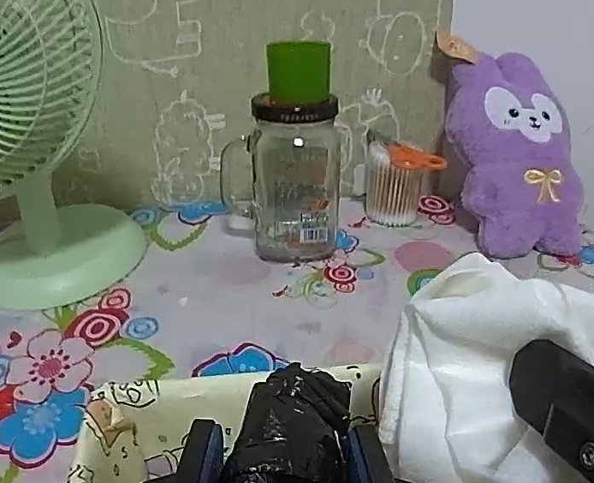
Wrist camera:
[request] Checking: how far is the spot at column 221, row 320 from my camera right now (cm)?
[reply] 39.4 centimetres
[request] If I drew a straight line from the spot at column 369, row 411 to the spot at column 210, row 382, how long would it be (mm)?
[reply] 63 millimetres
